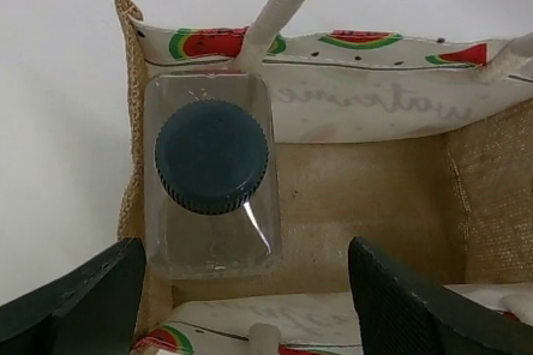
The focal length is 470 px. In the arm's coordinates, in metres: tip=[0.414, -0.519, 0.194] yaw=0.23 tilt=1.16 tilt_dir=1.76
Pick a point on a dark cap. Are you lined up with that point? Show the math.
Dark cap: at (210, 160)
Spot straight below the gripper: (240, 251)
Error right in the image ~ -0.010 m
Error up in the image ~ 0.026 m
Image right, in the arm's axes = (cos(yaw), sin(yaw)) = (cos(0.23), sin(0.23)) = (0.974, 0.228)
Image up, in the arm's axes = (-sin(yaw), cos(yaw)) = (-0.228, 0.974)
Move = error right * image right + error up * image up = -0.010 * (0.974, 0.228) + 0.026 * (-0.228, 0.974) = (-0.016, 0.023) m
Target = tip + move = (0.414, -0.519) + (-0.016, 0.023) = (0.398, -0.496) m
Length of the move = sqrt((-0.016)**2 + 0.023**2) = 0.028 m
Lined up (within 0.02 m)? 0.028 >= 0.02, so no
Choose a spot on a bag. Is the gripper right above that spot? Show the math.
Bag: at (520, 176)
Spot straight below the gripper: (240, 251)
Error right in the image ~ 0.143 m
Error up in the image ~ 0.047 m
Image right, in the arm's axes = (cos(yaw), sin(yaw)) = (cos(0.23), sin(0.23)) = (0.974, 0.228)
Image up, in the arm's axes = (-sin(yaw), cos(yaw)) = (-0.228, 0.974)
Move = error right * image right + error up * image up = 0.143 * (0.974, 0.228) + 0.047 * (-0.228, 0.974) = (0.129, 0.078) m
Target = tip + move = (0.414, -0.519) + (0.129, 0.078) = (0.543, -0.441) m
Length of the move = sqrt(0.129**2 + 0.078**2) = 0.151 m
Lined up (within 0.02 m)? 0.151 >= 0.02, so no
